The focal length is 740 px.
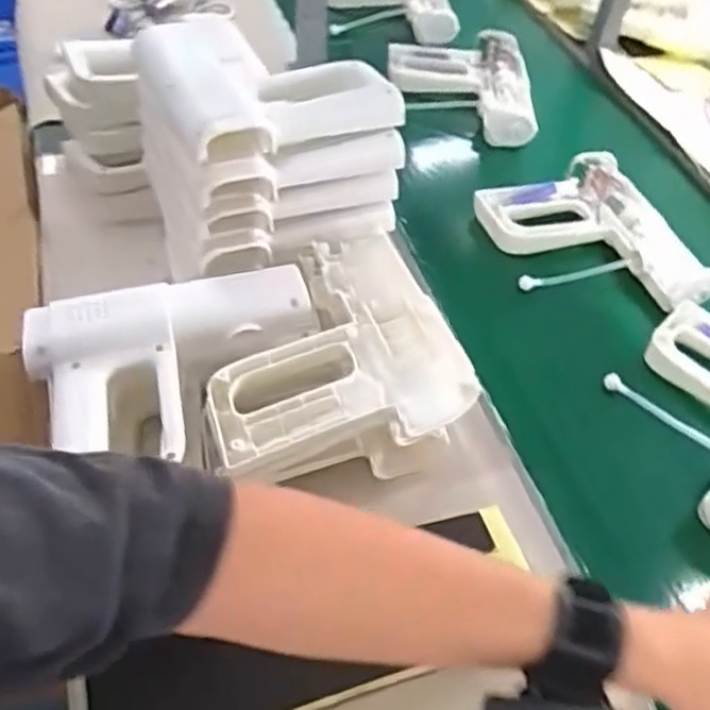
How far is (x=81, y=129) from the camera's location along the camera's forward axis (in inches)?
31.37

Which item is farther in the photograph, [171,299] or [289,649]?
[171,299]

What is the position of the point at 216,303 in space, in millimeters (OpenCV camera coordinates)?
(-106, -39, 575)

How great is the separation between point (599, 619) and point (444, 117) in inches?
29.11

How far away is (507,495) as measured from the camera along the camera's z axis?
56.7 cm

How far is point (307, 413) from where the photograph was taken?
1.701 feet

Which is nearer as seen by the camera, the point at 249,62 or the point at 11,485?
the point at 11,485

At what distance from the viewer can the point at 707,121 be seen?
38.07 inches

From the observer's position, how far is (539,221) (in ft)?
2.631

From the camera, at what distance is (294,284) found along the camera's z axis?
23.20 inches

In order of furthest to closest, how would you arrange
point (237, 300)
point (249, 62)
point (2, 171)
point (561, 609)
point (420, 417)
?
point (2, 171) → point (249, 62) → point (237, 300) → point (420, 417) → point (561, 609)

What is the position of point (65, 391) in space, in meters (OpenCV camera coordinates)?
(-0.207, 0.026, 0.545)

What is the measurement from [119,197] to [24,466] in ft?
1.700

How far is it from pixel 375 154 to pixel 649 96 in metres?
0.587

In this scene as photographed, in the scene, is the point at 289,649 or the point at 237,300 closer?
the point at 289,649

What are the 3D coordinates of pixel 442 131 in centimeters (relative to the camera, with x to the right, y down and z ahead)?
(11.5, -29.1, 95.9)

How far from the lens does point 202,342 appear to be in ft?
1.899

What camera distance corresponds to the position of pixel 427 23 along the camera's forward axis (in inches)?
42.91

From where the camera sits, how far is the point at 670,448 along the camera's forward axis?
0.611 m

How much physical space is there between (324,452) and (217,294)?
0.149m

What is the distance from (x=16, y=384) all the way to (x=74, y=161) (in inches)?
10.87

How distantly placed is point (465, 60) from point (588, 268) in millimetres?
426

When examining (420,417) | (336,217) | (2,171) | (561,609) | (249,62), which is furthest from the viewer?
(2,171)
